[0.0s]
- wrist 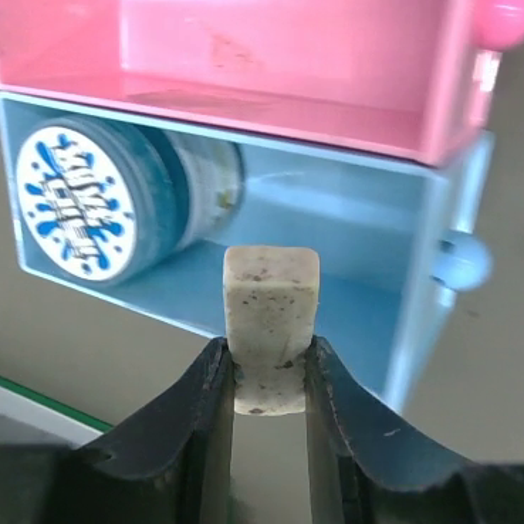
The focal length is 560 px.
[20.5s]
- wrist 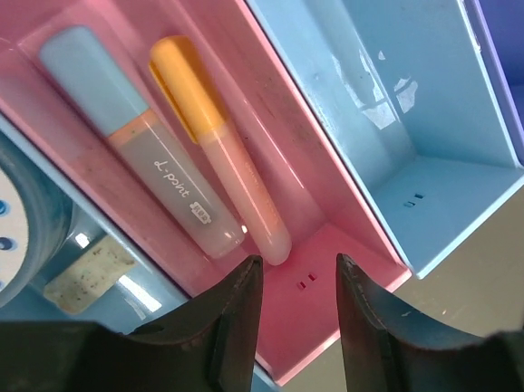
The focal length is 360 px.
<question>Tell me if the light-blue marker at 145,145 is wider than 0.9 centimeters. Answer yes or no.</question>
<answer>yes</answer>
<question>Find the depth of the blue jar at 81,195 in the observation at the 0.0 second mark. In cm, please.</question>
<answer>Roughly 19.4 centimeters from the viewpoint.</answer>
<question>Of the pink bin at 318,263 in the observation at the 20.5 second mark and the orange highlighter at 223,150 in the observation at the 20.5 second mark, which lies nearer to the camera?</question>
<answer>That would be the orange highlighter.</answer>
